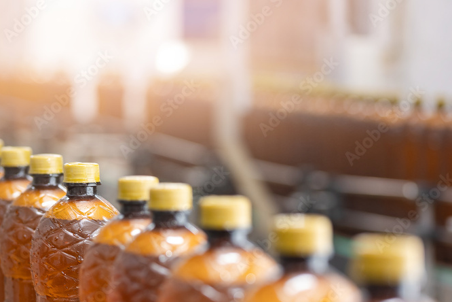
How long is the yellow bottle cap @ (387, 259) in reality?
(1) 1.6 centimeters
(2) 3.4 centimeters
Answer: (2) 3.4 centimeters
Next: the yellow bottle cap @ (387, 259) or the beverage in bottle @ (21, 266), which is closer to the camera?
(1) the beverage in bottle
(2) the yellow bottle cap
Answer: (2) the yellow bottle cap
